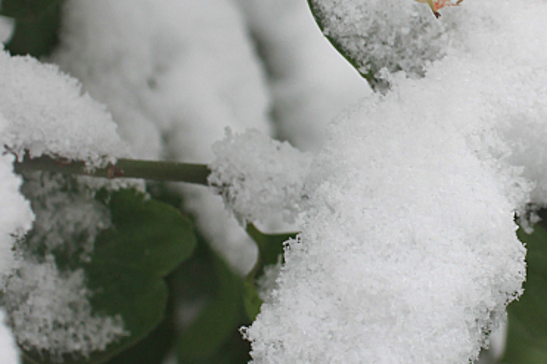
How wide must the gripper open to fit around the green stem at column 123, row 168 in millimeters?
3
